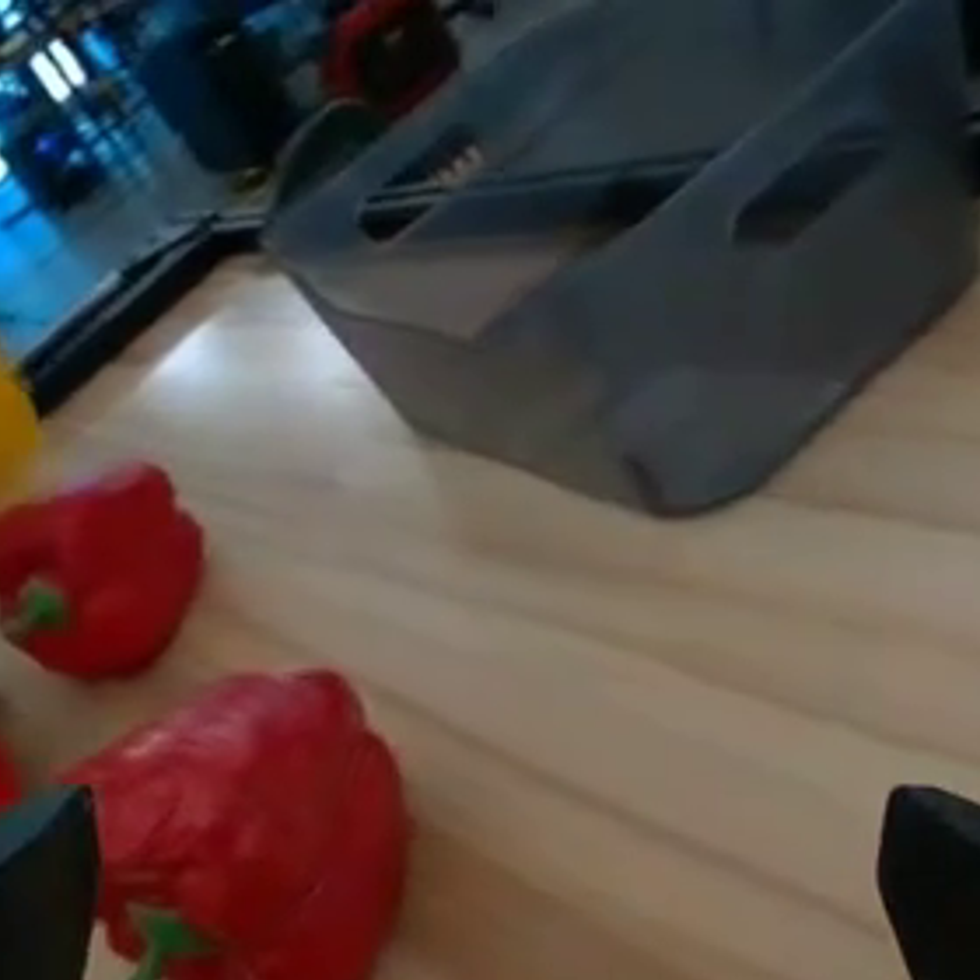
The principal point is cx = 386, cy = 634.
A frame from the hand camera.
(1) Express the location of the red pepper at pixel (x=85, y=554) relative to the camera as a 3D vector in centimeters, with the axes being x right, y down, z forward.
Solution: (-10.2, -2.9, 37.8)
